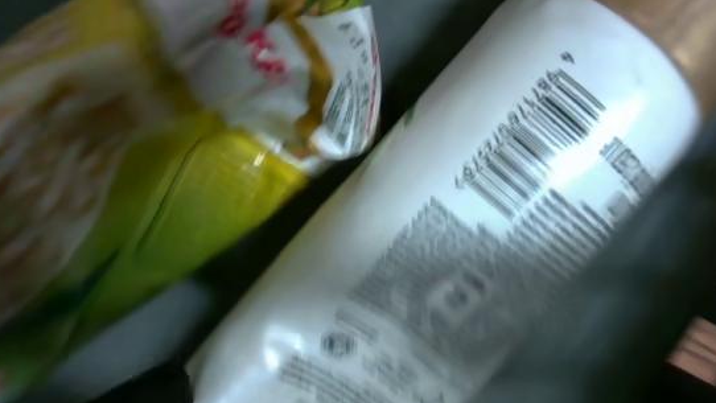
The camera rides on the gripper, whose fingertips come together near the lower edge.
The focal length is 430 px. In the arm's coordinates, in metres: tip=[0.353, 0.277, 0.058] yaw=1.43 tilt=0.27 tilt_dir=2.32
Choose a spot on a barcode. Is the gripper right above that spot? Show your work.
Barcode: pixel (555, 119)
Spot straight below the gripper: (405, 386)
Gap right in the picture ≈ 0.029 m
Gap up in the picture ≈ 0.058 m
Picture right, in the arm's axes = (cos(yaw), sin(yaw)) = (cos(1.43), sin(1.43)) = (0.140, 0.990)
Picture up, in the arm's axes = (-sin(yaw), cos(yaw)) = (-0.990, 0.140)
Move = gap right × picture right + gap up × picture up = 0.029 × (0.140, 0.990) + 0.058 × (-0.990, 0.140) = (-0.053, 0.037) m
Target = tip + move = (0.353, 0.277) + (-0.053, 0.037) = (0.300, 0.314) m
Length of the move = √((-0.053)² + 0.037²) = 0.065 m
Lined up (within 0.02 m)? 0.065 ≥ 0.02, so no
